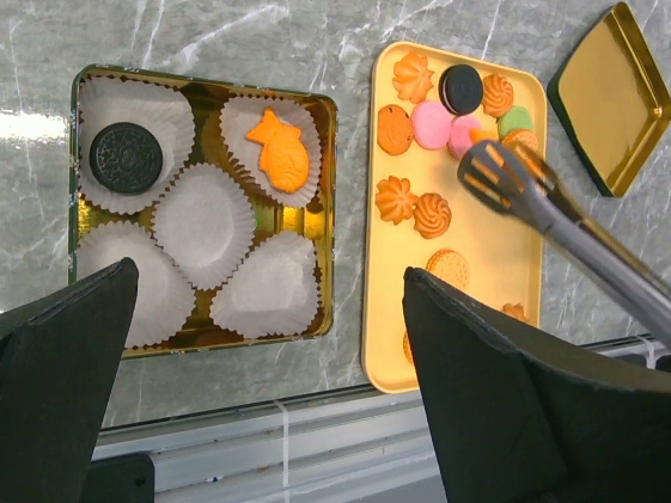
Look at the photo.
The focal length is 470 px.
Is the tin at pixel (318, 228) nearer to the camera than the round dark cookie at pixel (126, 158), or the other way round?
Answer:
The round dark cookie is closest.
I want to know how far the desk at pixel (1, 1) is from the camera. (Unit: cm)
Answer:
Its depth is about 28.4 centimeters.
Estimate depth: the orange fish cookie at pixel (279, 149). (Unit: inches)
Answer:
Roughly 13.6 inches.
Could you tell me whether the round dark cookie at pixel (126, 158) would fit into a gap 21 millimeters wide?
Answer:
No
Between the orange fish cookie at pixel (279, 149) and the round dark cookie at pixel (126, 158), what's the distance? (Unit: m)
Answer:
Estimated: 0.108 meters.
